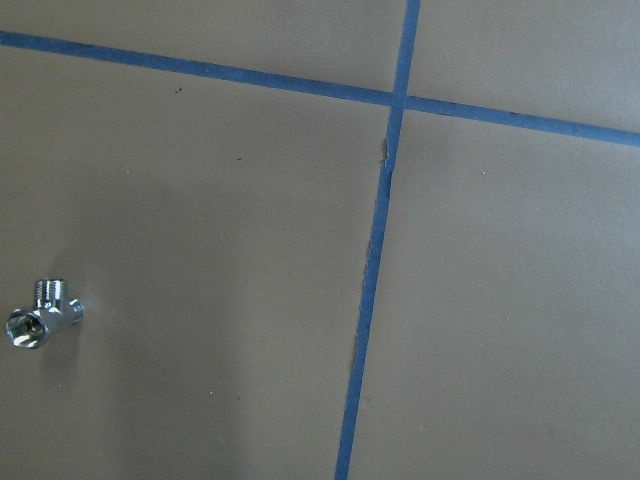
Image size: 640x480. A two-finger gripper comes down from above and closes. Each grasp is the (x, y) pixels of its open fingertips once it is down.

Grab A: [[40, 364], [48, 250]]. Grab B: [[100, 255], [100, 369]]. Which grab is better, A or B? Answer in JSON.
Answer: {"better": "A", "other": "misses"}

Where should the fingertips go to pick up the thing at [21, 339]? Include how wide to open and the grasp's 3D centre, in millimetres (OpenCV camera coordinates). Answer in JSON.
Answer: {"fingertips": [[14, 308], [85, 309]], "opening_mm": 47, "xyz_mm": [-181, 47, 308]}

